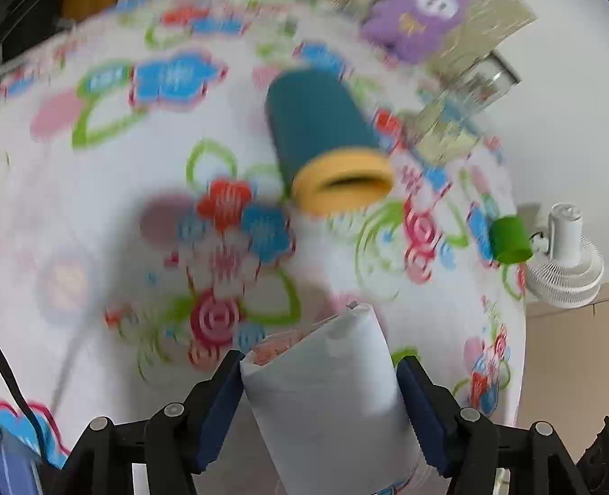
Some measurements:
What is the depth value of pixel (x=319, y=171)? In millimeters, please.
146
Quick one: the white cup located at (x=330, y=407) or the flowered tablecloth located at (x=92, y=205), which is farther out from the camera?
flowered tablecloth
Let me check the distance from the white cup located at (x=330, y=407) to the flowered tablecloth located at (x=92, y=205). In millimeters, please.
170
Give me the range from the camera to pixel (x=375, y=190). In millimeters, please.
190
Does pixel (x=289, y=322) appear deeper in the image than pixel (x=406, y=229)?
nope
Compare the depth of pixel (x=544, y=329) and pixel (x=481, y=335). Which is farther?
pixel (x=544, y=329)
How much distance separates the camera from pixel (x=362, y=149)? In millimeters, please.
148
